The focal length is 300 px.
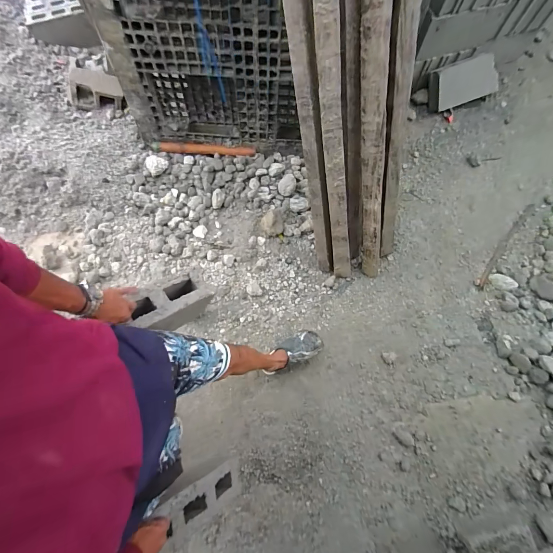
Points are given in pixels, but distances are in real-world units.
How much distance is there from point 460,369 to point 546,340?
0.409 m

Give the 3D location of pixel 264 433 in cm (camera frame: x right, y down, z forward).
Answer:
(-4.5, 59.2, 111.5)

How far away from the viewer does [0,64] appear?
5.956 feet

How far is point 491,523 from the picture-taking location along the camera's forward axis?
3.198ft

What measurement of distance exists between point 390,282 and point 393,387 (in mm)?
471

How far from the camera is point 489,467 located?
1.077 m

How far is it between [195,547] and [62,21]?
2968mm

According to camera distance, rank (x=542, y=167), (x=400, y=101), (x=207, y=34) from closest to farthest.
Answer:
(x=400, y=101)
(x=207, y=34)
(x=542, y=167)

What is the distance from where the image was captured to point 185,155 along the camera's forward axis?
1584 mm

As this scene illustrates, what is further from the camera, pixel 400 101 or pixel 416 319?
pixel 416 319

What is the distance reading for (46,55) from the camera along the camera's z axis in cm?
189.1

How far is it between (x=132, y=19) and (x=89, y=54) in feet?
3.889

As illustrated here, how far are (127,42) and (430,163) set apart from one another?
1.593 m

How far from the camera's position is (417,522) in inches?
39.93

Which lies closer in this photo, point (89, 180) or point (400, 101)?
point (400, 101)

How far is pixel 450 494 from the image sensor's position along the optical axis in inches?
40.76

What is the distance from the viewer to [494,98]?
1.855 m

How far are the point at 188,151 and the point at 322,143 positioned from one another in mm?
862

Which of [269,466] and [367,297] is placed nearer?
[269,466]

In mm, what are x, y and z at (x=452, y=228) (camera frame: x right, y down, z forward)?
(902, -248, 1514)

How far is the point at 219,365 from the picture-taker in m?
0.704

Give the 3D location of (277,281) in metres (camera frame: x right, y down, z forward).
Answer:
(0.006, 0.021, 1.374)

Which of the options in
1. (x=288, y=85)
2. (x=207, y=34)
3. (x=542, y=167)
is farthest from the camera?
(x=542, y=167)
